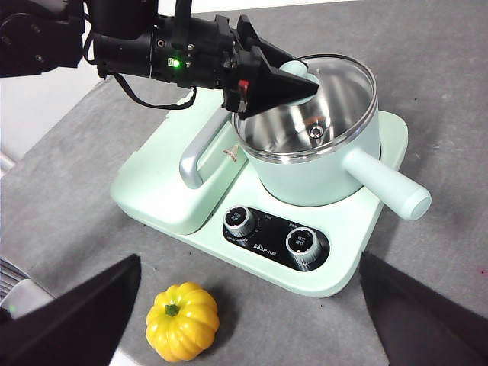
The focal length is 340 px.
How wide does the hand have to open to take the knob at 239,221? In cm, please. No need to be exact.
4 cm
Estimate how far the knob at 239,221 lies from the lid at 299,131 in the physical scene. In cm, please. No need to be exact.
12 cm
